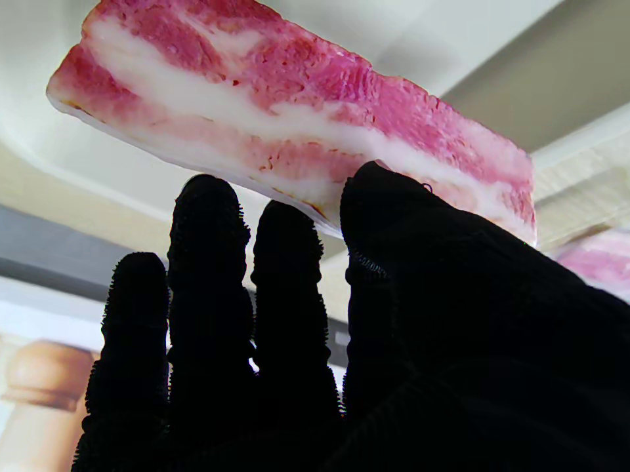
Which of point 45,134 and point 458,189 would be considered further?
point 45,134

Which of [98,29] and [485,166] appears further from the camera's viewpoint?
[485,166]

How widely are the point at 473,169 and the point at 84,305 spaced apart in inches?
16.46

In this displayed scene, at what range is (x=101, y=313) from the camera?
0.39 m

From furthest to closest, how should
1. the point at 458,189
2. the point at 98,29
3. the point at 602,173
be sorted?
the point at 602,173 > the point at 458,189 > the point at 98,29

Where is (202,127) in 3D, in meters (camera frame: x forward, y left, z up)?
(0.093, 0.029, 0.028)

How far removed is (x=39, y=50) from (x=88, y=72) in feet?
0.43

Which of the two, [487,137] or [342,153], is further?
[487,137]

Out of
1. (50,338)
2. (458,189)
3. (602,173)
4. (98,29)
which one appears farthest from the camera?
(50,338)

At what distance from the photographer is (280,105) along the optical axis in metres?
0.10

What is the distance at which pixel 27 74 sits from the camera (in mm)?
179

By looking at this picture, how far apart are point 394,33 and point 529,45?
0.180 feet

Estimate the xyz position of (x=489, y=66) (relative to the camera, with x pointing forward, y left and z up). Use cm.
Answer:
(15.9, -7.7, 7.5)

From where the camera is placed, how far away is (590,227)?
24.4 centimetres

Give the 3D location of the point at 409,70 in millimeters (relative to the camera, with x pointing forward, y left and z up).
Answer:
(169, -44, 78)

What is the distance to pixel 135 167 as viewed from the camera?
24.4cm

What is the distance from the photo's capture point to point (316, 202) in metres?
0.10

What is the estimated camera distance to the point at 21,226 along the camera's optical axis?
0.40m

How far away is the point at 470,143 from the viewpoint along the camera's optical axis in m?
0.12

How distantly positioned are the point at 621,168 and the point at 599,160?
0.02 m

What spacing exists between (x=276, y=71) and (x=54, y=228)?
0.44 m

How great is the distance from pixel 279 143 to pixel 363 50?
9.5 cm

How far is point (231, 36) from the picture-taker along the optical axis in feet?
0.32
